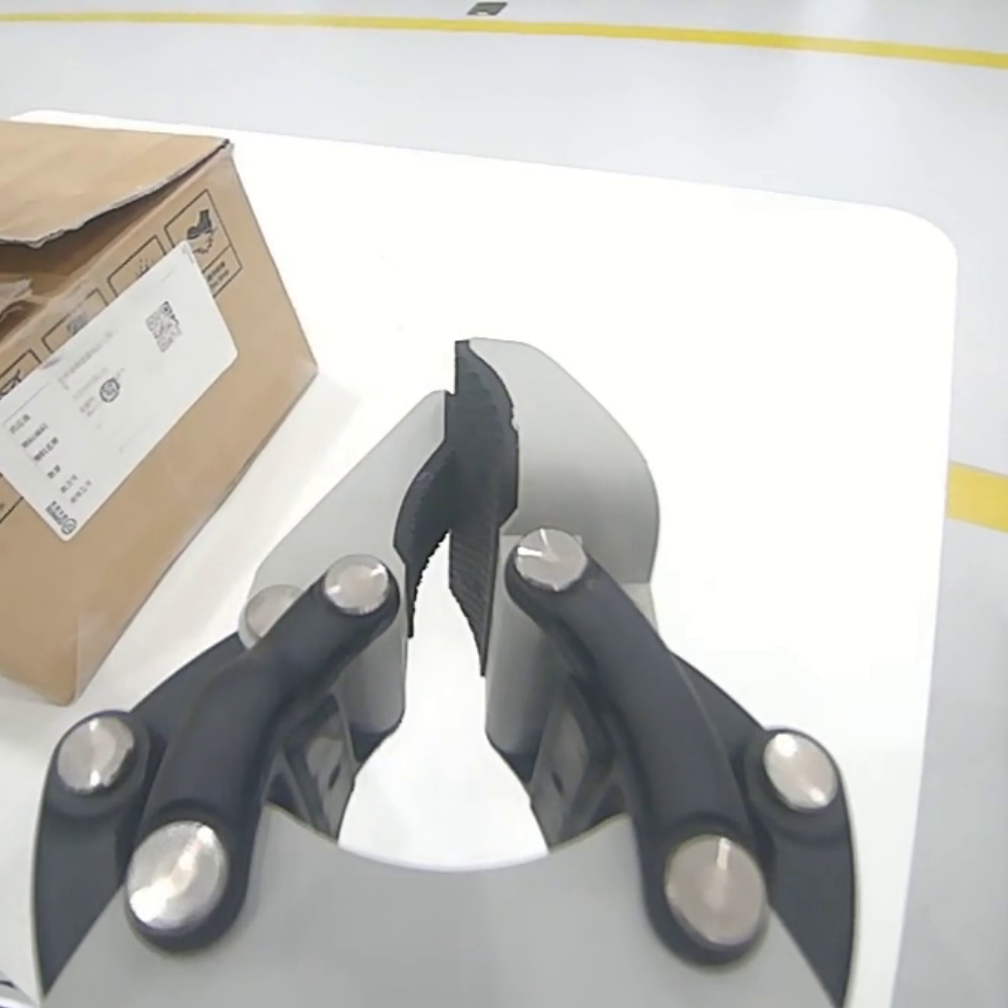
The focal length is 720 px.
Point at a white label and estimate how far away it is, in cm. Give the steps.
Pixel: (89, 415)
Endpoints: (15, 487), (216, 309)
Apparent size = sqrt((216 - 15)^2 + (487 - 309)^2) = 268 px
Actual size: about 12.5 cm
Depth = focal length * actual size / apparent size = 720 * 12.5 / 268 = 33.6 cm
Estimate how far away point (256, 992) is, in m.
0.052
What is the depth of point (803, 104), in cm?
172.5
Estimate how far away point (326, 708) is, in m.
0.080
